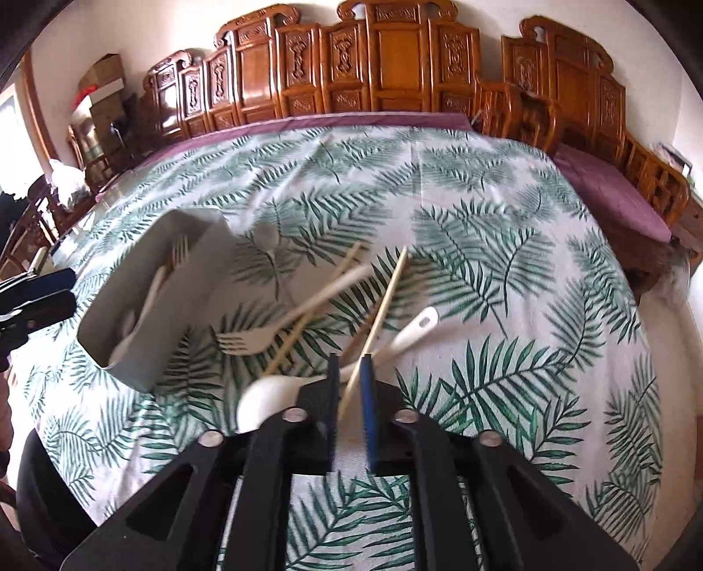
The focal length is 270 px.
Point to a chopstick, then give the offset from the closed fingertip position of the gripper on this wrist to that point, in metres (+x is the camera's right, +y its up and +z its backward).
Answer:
[381, 314], offset (0.023, 0.022, -0.082)

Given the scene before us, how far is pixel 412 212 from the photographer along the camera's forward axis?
11.84 inches

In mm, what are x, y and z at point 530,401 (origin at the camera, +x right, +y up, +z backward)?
(134, -78, -158)

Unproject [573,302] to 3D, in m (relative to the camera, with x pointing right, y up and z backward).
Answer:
(0.223, -0.006, -0.203)

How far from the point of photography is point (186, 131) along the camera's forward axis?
1.194 meters

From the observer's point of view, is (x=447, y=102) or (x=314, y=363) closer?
(x=314, y=363)

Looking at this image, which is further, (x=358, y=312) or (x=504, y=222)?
(x=504, y=222)

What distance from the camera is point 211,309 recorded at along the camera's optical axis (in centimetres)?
24.1

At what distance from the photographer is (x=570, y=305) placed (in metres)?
0.202

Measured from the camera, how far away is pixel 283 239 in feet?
0.959

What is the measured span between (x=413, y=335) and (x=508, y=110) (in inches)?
24.75

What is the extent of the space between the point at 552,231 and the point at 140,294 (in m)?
0.519

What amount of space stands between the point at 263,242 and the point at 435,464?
0.274 metres

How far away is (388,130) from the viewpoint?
0.491m

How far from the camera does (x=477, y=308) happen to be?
21.3 centimetres

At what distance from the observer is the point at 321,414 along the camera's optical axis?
0.083 m

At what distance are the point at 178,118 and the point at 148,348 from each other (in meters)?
1.732

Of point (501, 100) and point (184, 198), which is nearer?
point (184, 198)
